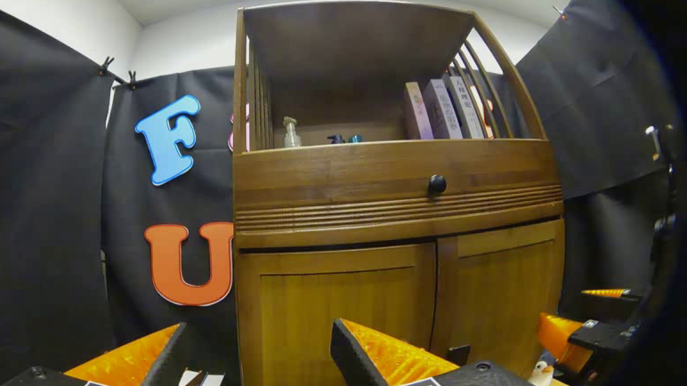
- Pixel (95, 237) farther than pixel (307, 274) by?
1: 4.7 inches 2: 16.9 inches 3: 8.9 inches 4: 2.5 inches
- 3
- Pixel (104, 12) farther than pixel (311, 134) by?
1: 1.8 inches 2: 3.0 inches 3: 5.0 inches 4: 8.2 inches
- 3
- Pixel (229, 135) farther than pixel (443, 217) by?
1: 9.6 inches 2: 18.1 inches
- 2
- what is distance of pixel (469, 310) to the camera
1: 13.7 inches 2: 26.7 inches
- 1
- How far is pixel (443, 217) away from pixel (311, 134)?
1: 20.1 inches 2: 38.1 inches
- 1
